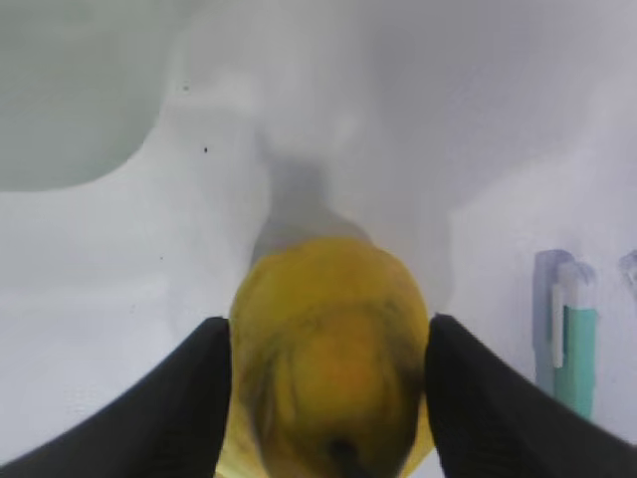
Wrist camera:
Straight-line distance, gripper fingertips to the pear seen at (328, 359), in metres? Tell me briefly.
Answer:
Measured at the fingertips, my distance to the pear seen at (328, 359) is 0.019 m.
